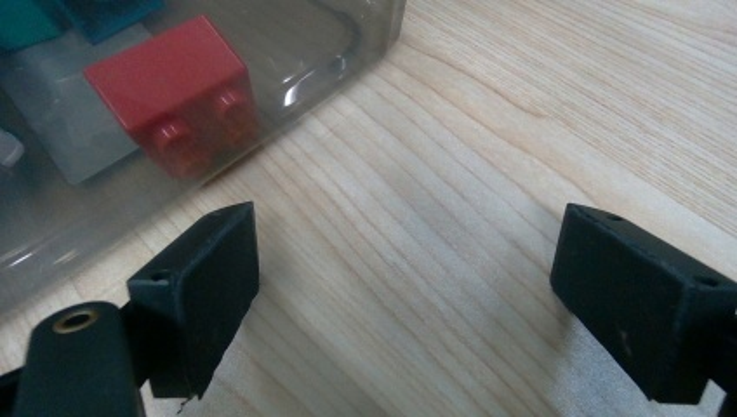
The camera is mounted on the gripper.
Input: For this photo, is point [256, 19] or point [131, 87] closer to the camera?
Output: point [131, 87]
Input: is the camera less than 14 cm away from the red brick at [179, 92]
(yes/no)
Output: yes
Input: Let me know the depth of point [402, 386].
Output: approx. 8.9 cm
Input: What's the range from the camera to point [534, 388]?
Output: approx. 8.8 cm
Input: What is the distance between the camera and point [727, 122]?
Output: approx. 12.5 cm
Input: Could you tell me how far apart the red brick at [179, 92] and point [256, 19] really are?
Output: approx. 7.9 cm
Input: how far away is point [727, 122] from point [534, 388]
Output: approx. 11.4 cm
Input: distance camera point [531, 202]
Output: approx. 11.2 cm
